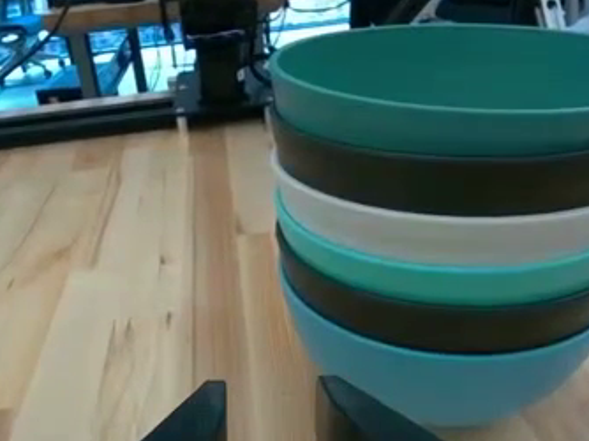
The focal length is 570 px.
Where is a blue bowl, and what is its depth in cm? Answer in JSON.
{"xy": [447, 388], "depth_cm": 21.7}
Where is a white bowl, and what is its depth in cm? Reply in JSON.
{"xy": [431, 239], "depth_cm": 18.7}
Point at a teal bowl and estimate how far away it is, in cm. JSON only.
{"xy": [424, 89], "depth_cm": 28.1}
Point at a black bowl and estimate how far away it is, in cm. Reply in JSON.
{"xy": [462, 186], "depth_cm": 17.5}
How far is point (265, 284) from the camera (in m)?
0.402
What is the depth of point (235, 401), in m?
0.311
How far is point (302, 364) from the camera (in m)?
0.330
